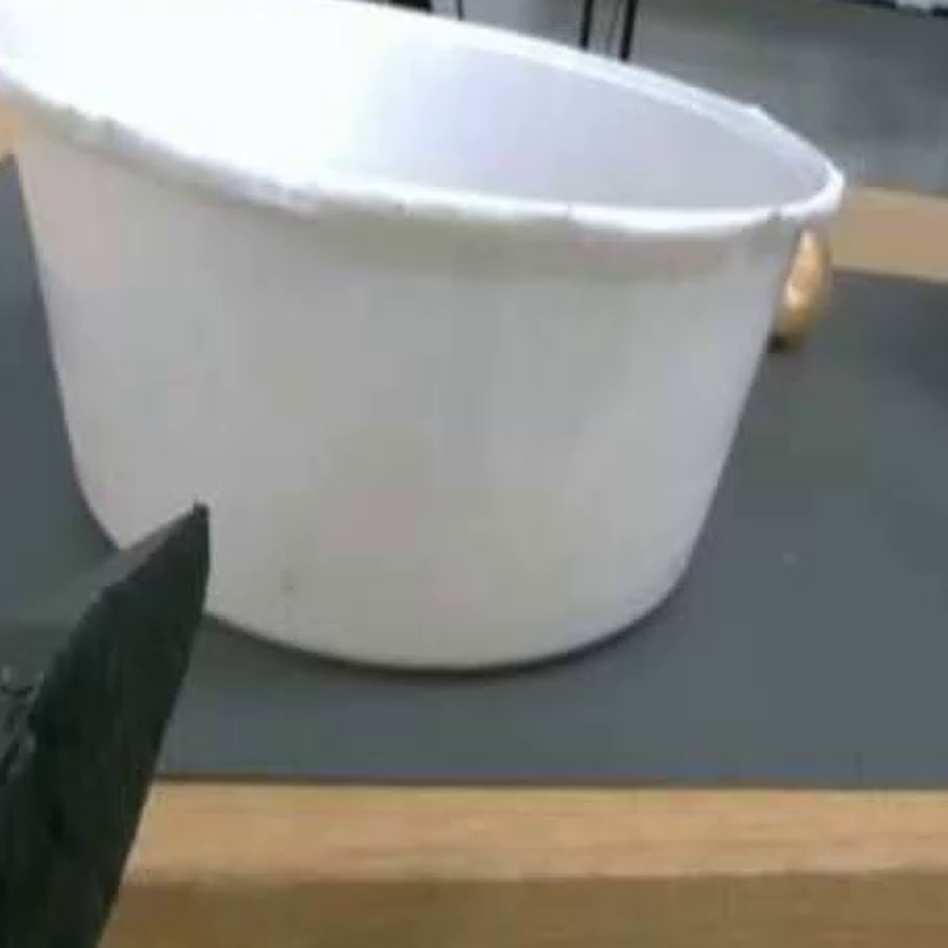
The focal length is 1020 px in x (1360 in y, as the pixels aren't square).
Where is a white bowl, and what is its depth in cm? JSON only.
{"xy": [410, 292], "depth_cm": 20.5}
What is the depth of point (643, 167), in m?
0.359
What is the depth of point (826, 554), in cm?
34.9
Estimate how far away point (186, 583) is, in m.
0.125
